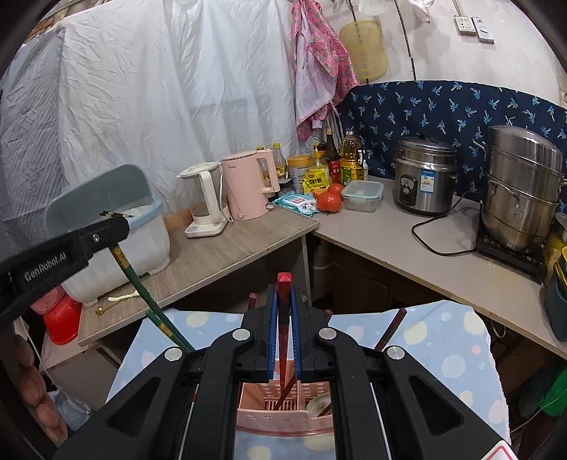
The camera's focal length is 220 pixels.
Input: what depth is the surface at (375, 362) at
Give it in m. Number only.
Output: 0.07
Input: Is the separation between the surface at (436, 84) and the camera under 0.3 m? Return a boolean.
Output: false
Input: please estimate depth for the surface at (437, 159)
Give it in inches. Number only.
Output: 22
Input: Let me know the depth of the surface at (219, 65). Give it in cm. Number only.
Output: 67
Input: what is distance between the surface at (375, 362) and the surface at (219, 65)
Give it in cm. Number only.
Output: 102
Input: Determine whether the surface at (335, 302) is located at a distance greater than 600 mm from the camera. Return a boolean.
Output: true
